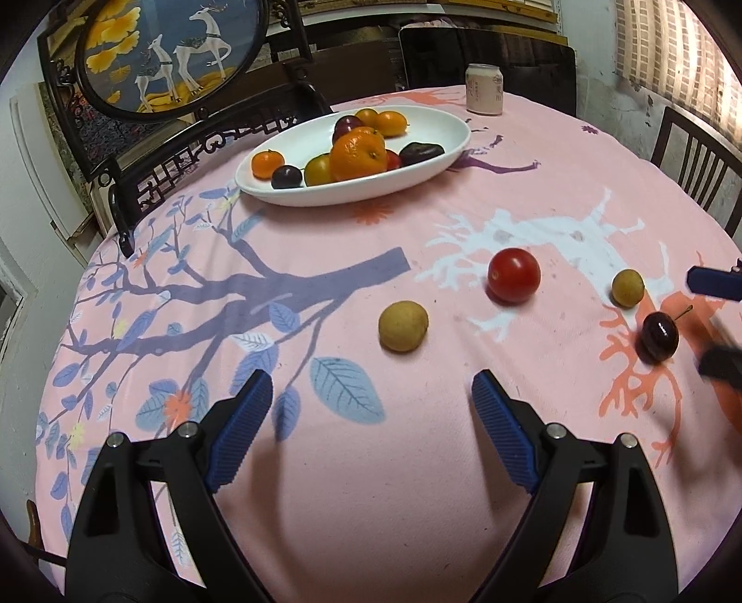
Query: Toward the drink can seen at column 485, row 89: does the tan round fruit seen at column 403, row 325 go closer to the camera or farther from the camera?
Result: farther
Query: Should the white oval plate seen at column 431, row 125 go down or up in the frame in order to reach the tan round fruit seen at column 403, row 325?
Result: down
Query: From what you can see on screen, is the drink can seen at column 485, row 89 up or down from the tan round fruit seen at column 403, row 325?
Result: up
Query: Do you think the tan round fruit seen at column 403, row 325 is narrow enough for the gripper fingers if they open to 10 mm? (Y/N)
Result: N
